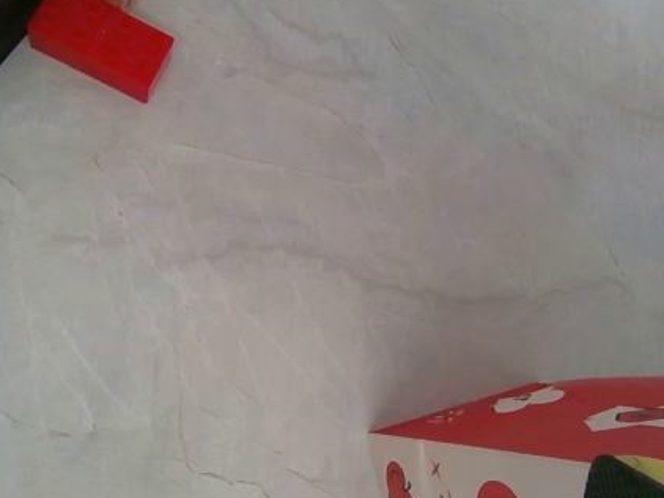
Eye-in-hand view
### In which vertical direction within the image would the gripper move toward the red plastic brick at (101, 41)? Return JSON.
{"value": "up"}

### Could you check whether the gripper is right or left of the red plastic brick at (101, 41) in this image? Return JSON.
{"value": "right"}

